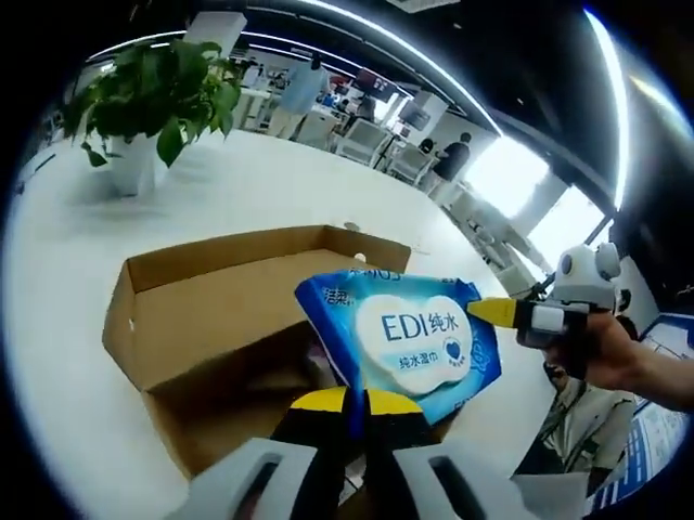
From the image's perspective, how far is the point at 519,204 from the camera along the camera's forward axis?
134.44 inches

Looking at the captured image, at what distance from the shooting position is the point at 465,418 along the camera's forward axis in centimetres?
28.5

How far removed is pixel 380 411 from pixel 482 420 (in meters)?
0.346

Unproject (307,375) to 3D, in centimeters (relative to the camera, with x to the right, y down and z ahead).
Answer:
(-5.5, 10.3, 23.1)

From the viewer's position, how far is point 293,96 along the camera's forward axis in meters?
1.753

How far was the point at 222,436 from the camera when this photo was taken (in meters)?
0.144

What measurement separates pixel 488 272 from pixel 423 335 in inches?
32.53

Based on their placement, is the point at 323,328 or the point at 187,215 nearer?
the point at 323,328

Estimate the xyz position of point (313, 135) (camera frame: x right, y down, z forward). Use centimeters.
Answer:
(-54.2, -180.1, 237.3)

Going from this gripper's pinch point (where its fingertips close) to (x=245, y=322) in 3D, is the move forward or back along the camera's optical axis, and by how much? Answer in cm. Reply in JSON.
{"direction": "forward", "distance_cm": 3.3}

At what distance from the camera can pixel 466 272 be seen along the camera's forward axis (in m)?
0.676

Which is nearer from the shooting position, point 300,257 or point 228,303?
point 228,303

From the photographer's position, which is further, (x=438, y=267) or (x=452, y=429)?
(x=438, y=267)

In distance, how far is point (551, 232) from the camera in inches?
115.61

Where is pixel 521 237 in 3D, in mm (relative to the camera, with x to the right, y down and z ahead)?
(2973, -798, 3335)

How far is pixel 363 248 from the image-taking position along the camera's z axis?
327mm

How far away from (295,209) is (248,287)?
11.05 inches

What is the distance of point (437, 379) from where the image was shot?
0.134 metres

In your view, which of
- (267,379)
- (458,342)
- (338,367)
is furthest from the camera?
(267,379)

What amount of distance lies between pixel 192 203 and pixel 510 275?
2419mm

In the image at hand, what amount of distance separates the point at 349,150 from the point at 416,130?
1.533 meters

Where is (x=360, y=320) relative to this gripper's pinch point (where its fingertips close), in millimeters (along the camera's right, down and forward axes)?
(4, -29, 2)

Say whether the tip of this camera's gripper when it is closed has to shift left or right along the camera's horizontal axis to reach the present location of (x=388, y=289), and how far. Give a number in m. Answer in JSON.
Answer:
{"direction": "right", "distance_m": 0.023}

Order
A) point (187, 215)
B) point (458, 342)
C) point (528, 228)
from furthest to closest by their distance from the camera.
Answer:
point (528, 228) > point (187, 215) > point (458, 342)

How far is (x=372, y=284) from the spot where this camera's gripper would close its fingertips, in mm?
54

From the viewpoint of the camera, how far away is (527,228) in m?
3.323

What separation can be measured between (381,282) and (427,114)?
3761mm
